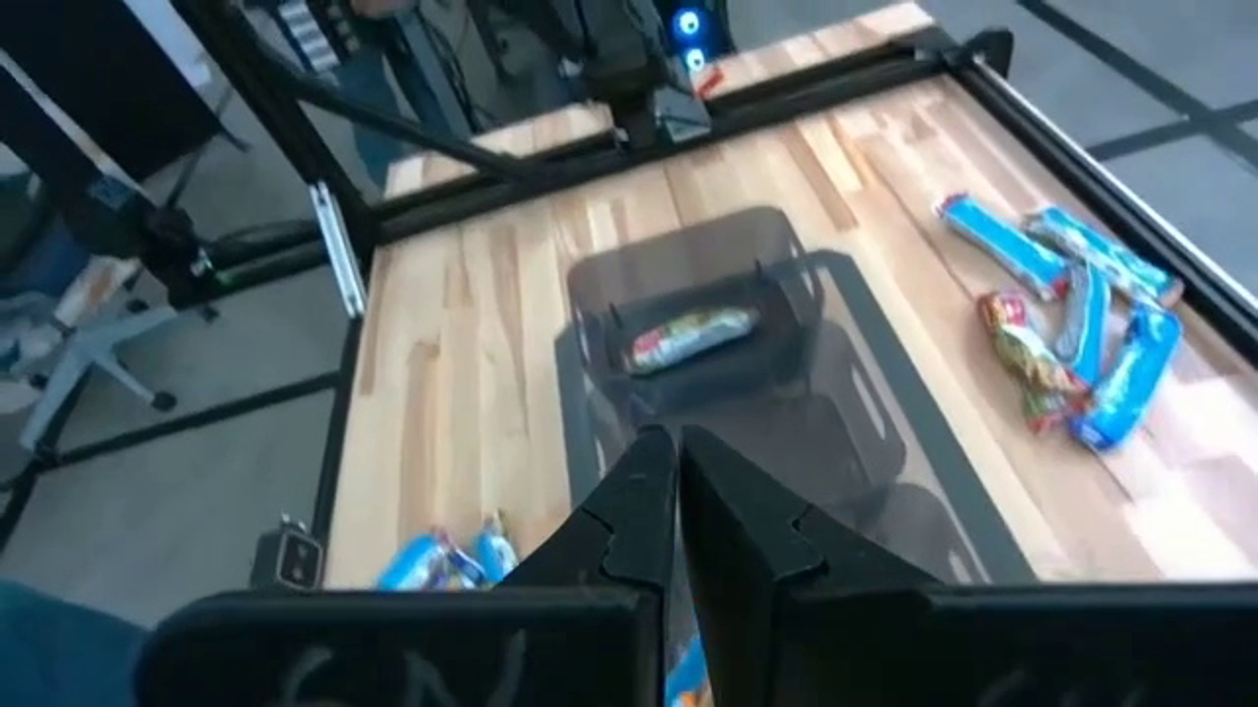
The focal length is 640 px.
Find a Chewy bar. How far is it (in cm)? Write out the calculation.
Location: (1036, 266)
Endpoints: (951, 197), (1064, 288)
Apparent span = √((1064 - 951)² + (288 - 197)²) = 145 px
Actual span ≈ 12.6 cm
Depth = focal length × actual span / apparent span = 640 × 12.6 / 145 = 55.6 cm
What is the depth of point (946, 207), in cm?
58.5
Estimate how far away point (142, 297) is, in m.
2.305
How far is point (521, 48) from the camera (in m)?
2.734
